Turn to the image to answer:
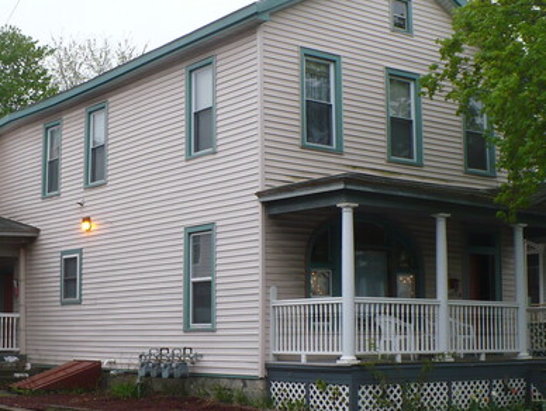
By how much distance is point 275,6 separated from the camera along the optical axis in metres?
16.7

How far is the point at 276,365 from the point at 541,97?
6.10 metres

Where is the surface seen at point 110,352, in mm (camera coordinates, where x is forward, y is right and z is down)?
(19929, -3508, 3178)

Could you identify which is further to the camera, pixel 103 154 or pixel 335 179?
pixel 103 154

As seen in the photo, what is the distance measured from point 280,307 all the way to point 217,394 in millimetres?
2010

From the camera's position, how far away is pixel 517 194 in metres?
17.0

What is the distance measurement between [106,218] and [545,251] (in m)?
14.0

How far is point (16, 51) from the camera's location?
44.9 meters

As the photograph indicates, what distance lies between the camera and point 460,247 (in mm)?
19685

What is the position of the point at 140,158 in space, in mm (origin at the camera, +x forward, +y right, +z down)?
(19523, -2796, -993)

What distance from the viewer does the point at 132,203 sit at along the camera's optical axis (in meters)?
19.6

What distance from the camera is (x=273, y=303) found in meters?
16.2

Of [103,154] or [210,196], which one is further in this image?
[103,154]

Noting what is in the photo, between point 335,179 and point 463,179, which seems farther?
point 463,179

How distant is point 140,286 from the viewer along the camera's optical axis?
1921cm

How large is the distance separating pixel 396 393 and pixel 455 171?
6.04m

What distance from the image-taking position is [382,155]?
18.4 m

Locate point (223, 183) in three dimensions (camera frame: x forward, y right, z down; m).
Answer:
(17.22, -0.92, -0.40)

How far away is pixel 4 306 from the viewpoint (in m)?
24.5

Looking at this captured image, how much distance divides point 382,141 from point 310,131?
70.3 inches

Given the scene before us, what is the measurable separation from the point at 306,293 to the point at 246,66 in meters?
4.24
